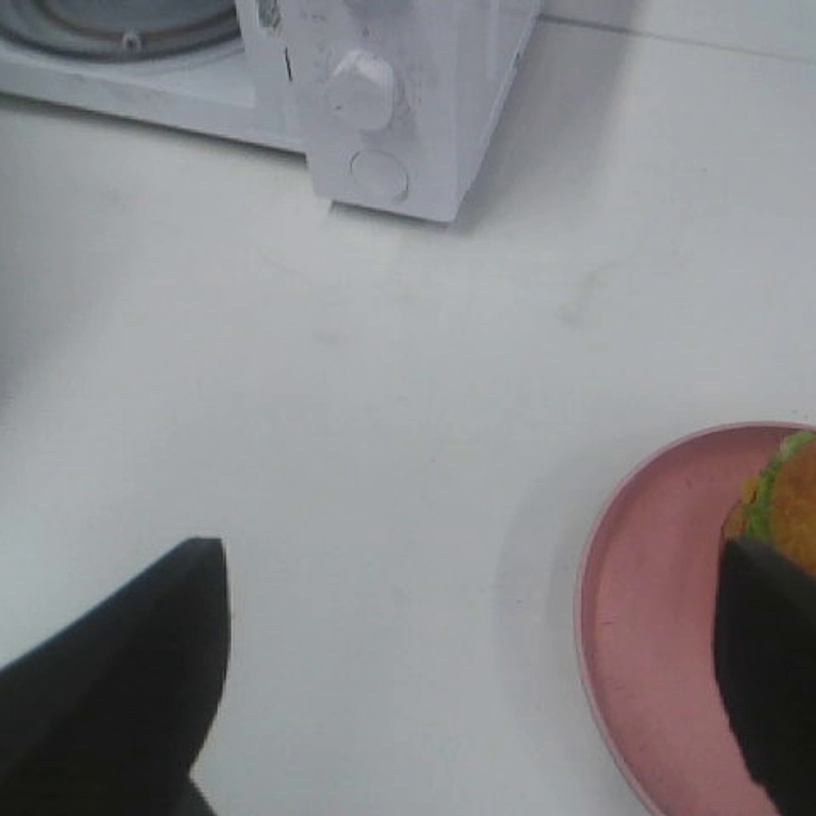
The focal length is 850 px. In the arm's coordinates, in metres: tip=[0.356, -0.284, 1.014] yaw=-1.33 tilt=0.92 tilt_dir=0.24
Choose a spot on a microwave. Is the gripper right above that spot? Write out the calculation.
Microwave: pixel (383, 89)
Spot straight below the gripper: (453, 803)
Gap right in the picture ≈ -0.040 m
Gap up in the picture ≈ 0.315 m
Picture right, in the arm's axes = (cos(yaw), sin(yaw)) = (cos(-1.33), sin(-1.33)) = (0.238, -0.971)
Picture up, in the arm's axes = (-sin(yaw), cos(yaw)) = (0.971, 0.238)
Move = gap right × picture right + gap up × picture up = -0.040 × (0.238, -0.971) + 0.315 × (0.971, 0.238) = (0.296, 0.114) m
New position = tip + move = (0.356, -0.284) + (0.296, 0.114) = (0.652, -0.170) m
Length of the move = √(0.296² + 0.114²) = 0.317 m
Lined up (within 0.02 m)? 0.317 ≥ 0.02, so no
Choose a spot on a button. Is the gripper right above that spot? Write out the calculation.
Button: pixel (379, 170)
Spot straight below the gripper: (453, 803)
Gap right in the picture ≈ -0.048 m
Gap up in the picture ≈ 0.330 m
Picture right, in the arm's axes = (cos(yaw), sin(yaw)) = (cos(-1.33), sin(-1.33)) = (0.238, -0.971)
Picture up, in the arm's axes = (-sin(yaw), cos(yaw)) = (0.971, 0.238)
Move = gap right × picture right + gap up × picture up = -0.048 × (0.238, -0.971) + 0.330 × (0.971, 0.238) = (0.309, 0.125) m
New position = tip + move = (0.356, -0.284) + (0.309, 0.125) = (0.665, -0.159) m
Length of the move = √(0.309² + 0.125²) = 0.333 m
Lined up (within 0.02 m)? 0.333 ≥ 0.02, so no
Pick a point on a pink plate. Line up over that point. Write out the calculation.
Pink plate: pixel (648, 578)
Spot straight below the gripper: (453, 803)
Gap right in the picture ≈ 0.090 m
Gap up in the picture ≈ 0.093 m
Picture right, in the arm's axes = (cos(yaw), sin(yaw)) = (cos(-1.33), sin(-1.33)) = (0.238, -0.971)
Picture up, in the arm's axes = (-sin(yaw), cos(yaw)) = (0.971, 0.238)
Move = gap right × picture right + gap up × picture up = 0.090 × (0.238, -0.971) + 0.093 × (0.971, 0.238) = (0.112, -0.065) m
New position = tip + move = (0.356, -0.284) + (0.112, -0.065) = (0.468, -0.349) m
Length of the move = √(0.112² + (-0.065)²) = 0.129 m
Lined up to begin with (within 0.02 m)? 0.129 ≥ 0.02, so no
